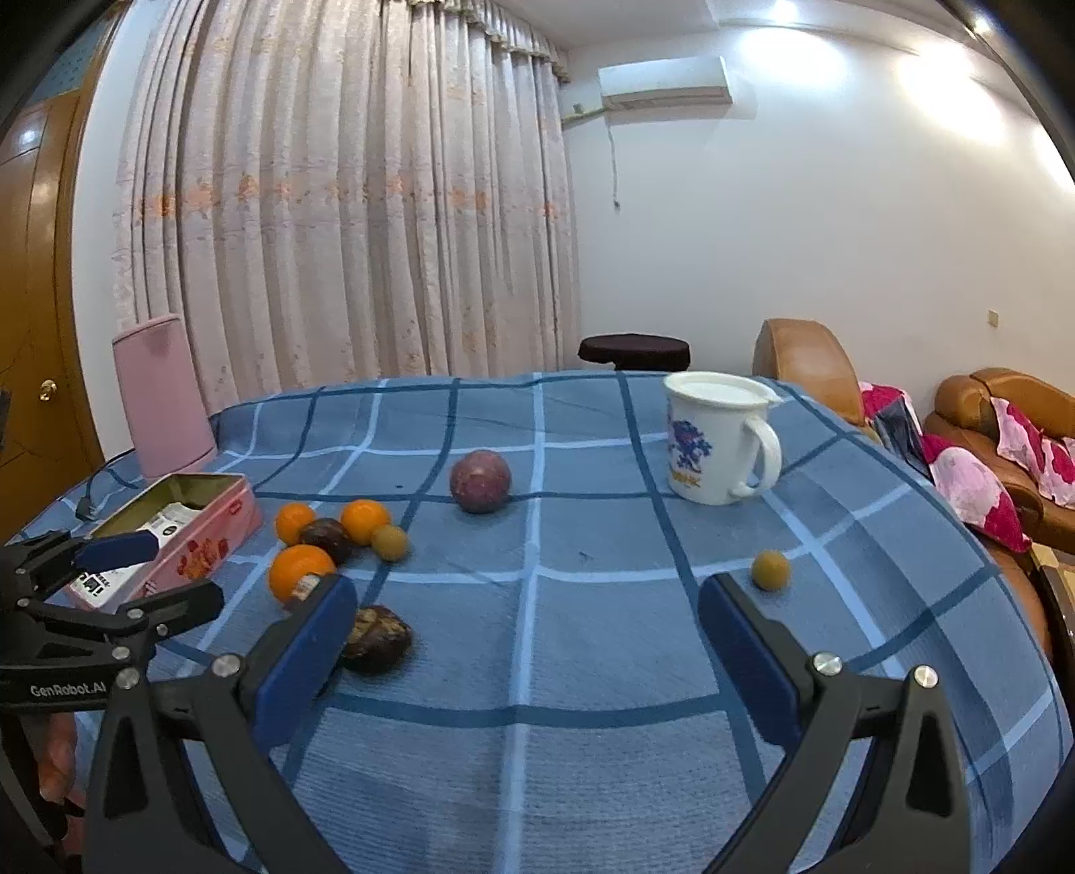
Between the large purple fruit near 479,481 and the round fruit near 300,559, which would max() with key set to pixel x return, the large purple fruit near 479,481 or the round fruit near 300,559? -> the large purple fruit
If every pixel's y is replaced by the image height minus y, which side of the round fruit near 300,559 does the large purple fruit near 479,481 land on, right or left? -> right
